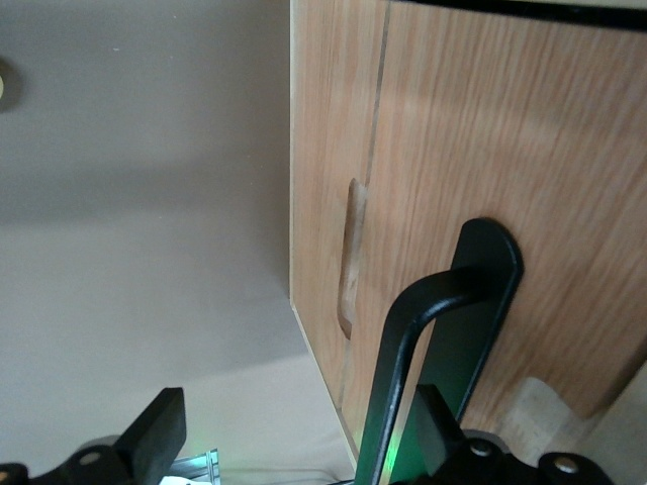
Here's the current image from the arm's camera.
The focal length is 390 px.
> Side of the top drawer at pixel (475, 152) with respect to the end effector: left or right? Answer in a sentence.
To bring the tool in line with the top drawer at pixel (475, 152), nudge it right.
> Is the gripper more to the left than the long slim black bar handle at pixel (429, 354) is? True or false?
True.
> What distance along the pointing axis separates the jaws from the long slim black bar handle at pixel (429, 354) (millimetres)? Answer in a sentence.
Along the tool axis, the long slim black bar handle at pixel (429, 354) sits beyond the tool tip by 12mm.
